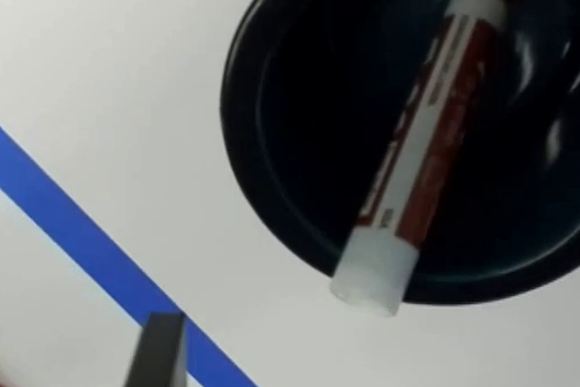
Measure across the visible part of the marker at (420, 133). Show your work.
Physical span ≈ 1.7 cm
Edges: (398, 124), (458, 149)
Span in pixels = √((458 − 398)² + (149 − 124)²) = 65 px
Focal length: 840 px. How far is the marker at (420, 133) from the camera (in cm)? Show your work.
Distance from the camera = focal length × physical span ÷ span in pixels = 840 × 1.7 ÷ 65 = 22.0 cm
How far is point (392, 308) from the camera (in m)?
0.214
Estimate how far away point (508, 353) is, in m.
0.354
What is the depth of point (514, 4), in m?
0.262
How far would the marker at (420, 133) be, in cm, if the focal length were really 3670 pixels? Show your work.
Distance from the camera = focal length × physical span ÷ span in pixels = 3670 × 1.7 ÷ 65 = 96.0 cm
